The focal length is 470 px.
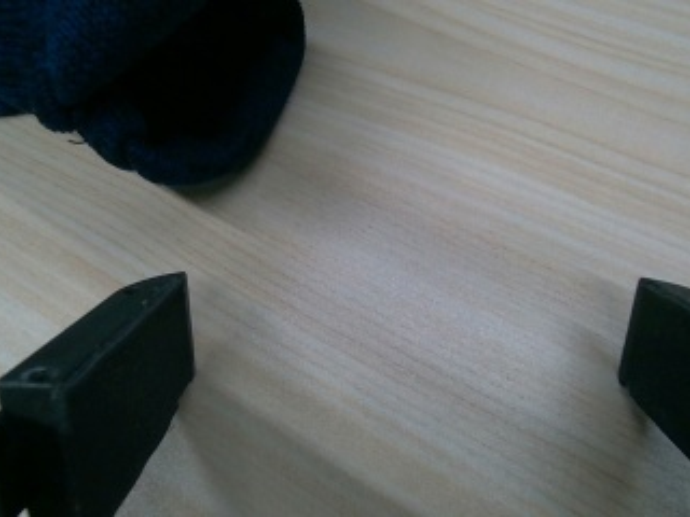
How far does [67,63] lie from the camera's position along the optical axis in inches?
3.84

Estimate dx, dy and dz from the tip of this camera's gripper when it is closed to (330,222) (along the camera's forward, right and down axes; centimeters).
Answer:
(0.5, -1.6, -1.5)

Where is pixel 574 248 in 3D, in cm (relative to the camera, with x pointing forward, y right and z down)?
(11.2, 5.6, -0.2)

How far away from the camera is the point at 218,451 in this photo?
0.094 metres

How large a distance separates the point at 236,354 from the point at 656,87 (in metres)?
0.141

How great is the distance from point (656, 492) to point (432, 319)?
0.054m

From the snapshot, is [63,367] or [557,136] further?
[557,136]

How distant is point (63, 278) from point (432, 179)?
3.67 inches

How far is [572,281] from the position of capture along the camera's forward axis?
0.356ft

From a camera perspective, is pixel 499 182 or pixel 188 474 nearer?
pixel 188 474

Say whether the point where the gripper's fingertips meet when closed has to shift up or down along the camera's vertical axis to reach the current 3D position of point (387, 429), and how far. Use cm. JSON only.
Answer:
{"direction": "down", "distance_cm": 2.8}

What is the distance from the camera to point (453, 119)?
0.432ft

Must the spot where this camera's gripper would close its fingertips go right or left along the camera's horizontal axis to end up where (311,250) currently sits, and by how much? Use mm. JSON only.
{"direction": "left", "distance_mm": 20}

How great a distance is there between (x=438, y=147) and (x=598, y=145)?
0.145 feet

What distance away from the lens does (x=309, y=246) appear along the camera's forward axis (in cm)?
11.4

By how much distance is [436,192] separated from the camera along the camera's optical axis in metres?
0.120

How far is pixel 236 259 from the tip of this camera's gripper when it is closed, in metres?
0.039

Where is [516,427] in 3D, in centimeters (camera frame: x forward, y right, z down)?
(9.4, 3.5, 3.4)

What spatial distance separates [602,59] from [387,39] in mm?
67

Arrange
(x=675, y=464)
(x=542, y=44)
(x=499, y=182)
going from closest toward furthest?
1. (x=675, y=464)
2. (x=499, y=182)
3. (x=542, y=44)

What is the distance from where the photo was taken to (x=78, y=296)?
0.110 metres

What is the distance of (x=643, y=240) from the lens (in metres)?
0.113

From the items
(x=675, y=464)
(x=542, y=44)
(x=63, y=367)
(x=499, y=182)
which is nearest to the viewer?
(x=63, y=367)

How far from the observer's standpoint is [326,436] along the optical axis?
9.5 cm

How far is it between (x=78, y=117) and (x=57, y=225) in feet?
0.094

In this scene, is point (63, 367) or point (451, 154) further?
point (451, 154)

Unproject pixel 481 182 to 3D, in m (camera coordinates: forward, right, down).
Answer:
(0.122, 0.036, -0.020)
